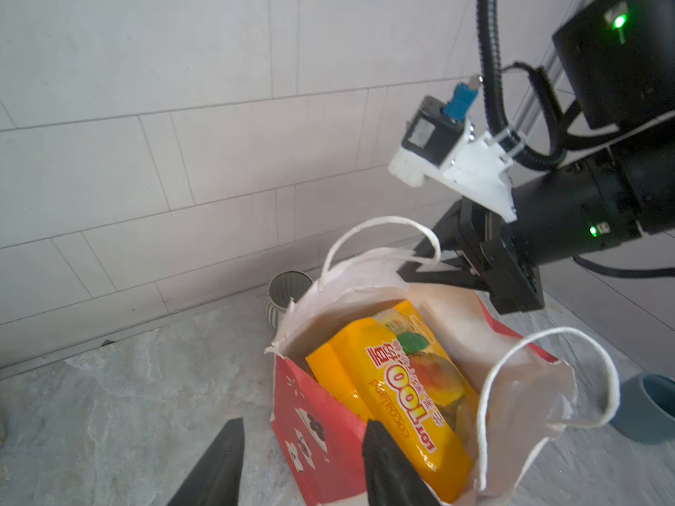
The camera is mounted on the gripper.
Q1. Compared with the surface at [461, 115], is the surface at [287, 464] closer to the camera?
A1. No

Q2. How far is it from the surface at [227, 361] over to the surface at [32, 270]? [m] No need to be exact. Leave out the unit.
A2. 0.31

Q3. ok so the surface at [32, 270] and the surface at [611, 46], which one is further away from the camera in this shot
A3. surface at [32, 270]

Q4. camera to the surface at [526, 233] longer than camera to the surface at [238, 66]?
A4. No

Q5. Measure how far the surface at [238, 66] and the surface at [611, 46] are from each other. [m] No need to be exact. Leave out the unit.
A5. 0.35

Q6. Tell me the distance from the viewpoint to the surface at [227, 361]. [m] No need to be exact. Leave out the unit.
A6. 0.46

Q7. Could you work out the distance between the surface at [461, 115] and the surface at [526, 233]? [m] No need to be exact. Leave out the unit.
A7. 0.10

